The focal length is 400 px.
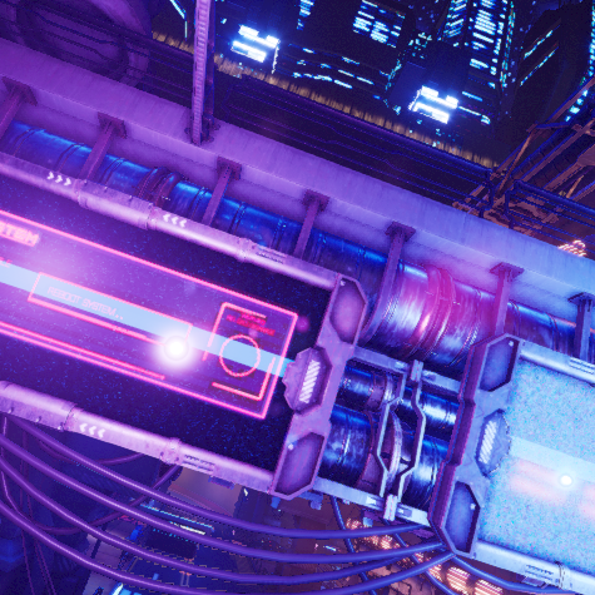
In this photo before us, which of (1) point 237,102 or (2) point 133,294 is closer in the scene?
(2) point 133,294

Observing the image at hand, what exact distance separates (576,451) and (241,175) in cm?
661

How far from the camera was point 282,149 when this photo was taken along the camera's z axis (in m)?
6.84

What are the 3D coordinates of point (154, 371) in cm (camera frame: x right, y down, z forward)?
(-189, 98, 513)

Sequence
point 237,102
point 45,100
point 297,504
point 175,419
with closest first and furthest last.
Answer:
1. point 175,419
2. point 45,100
3. point 297,504
4. point 237,102

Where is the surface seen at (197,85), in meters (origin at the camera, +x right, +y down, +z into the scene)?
(-1.42, -2.93, 5.77)

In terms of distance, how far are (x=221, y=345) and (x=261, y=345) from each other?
21.4 inches

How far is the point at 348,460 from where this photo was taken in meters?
6.30

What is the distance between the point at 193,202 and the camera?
256 inches

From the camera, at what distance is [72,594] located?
1893 centimetres

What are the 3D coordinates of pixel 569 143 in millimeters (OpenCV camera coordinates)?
(9091, -5113, 14540)

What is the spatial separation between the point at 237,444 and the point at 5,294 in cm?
359

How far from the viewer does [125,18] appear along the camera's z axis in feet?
24.3

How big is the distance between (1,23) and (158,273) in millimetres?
7710

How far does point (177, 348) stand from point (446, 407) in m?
5.32

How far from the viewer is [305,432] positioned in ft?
16.8

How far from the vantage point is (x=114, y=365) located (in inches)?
199

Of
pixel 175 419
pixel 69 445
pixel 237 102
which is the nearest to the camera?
pixel 175 419

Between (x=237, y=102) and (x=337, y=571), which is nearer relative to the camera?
(x=337, y=571)

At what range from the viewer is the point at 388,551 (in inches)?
237

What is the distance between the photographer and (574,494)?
5.73 meters

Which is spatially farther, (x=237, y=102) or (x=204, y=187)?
(x=237, y=102)

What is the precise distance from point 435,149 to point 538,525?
6.29m
